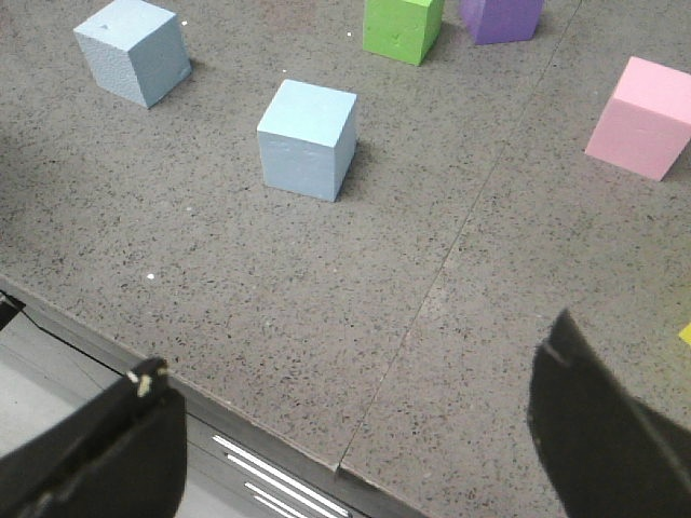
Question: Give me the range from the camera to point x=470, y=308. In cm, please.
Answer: 36.6

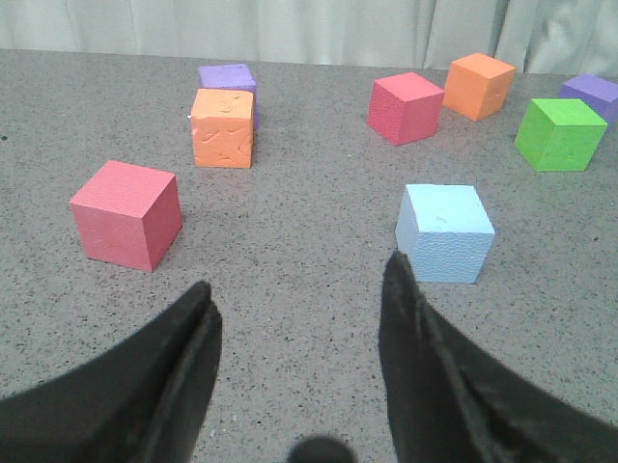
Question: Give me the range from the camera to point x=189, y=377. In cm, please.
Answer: 9.3

